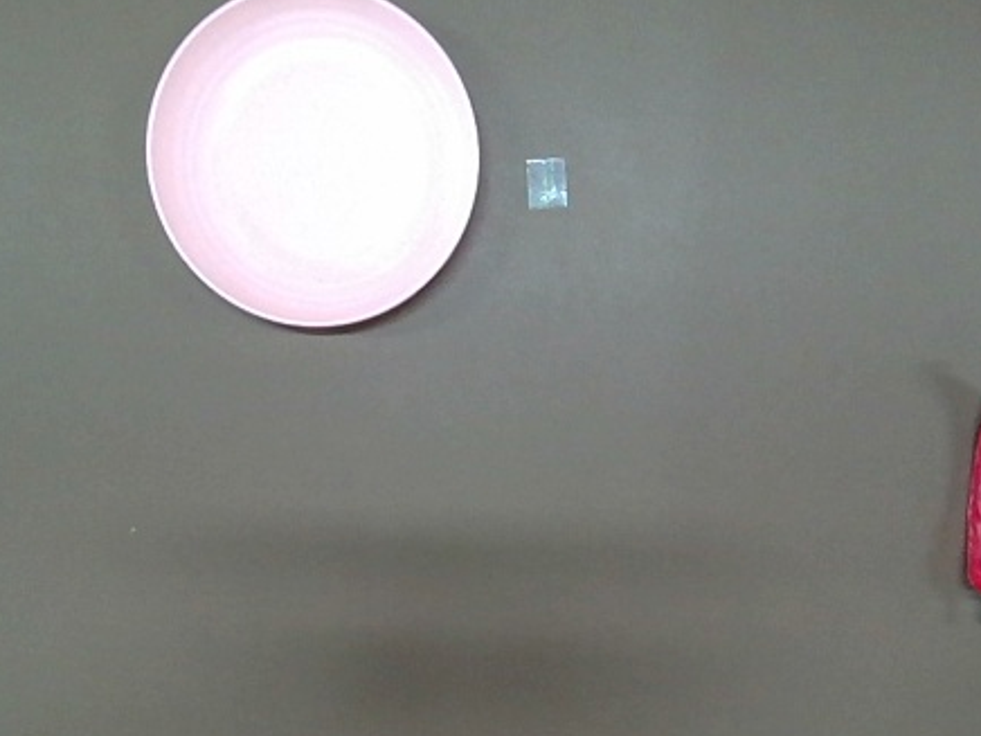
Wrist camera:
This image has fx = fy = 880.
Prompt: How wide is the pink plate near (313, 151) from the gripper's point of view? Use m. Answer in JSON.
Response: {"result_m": 0.199}

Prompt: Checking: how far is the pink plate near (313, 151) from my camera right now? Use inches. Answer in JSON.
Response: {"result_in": 20.8}

